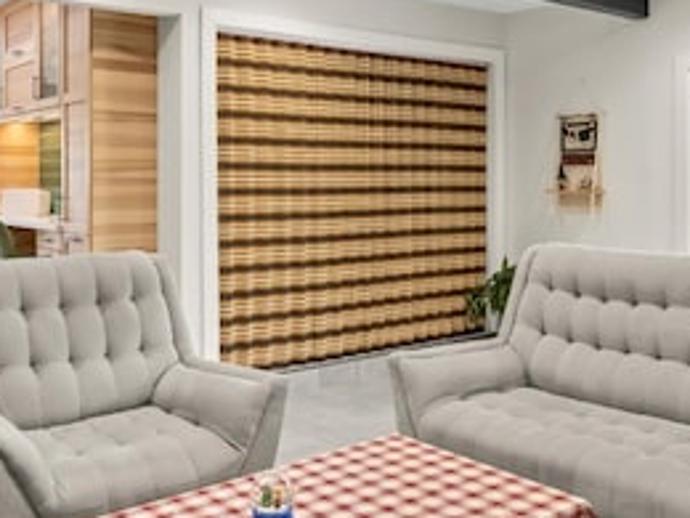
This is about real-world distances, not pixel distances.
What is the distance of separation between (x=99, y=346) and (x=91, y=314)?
0.12 m

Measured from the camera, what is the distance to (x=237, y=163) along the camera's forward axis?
501 cm

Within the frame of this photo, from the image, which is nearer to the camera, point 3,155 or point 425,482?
point 425,482

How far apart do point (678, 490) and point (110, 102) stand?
360cm

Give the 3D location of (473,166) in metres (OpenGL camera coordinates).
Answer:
(0.96, 0.70, -6.18)

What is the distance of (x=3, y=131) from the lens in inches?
265

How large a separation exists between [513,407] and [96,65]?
2.98 m

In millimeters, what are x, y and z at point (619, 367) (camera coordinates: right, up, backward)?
(1036, -400, -3191)

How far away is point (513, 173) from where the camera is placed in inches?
244

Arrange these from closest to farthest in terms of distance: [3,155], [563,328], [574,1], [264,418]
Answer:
[264,418], [563,328], [574,1], [3,155]

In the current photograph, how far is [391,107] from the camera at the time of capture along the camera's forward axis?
5709 mm

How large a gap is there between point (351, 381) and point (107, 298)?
244 centimetres

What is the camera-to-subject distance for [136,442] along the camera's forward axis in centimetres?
285

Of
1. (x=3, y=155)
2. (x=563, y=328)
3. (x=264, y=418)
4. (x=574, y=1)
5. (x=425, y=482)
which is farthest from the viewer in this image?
(x=3, y=155)

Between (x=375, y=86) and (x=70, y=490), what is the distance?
3707mm

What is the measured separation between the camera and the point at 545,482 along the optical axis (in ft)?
8.81

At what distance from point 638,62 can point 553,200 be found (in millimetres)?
1144

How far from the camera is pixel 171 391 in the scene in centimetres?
323

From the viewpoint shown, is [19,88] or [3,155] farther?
[3,155]

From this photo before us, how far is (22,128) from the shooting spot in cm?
676

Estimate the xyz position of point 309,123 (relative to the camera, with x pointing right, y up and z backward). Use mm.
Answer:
(-218, 866, -5330)

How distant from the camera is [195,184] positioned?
15.5 feet

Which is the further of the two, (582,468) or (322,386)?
(322,386)
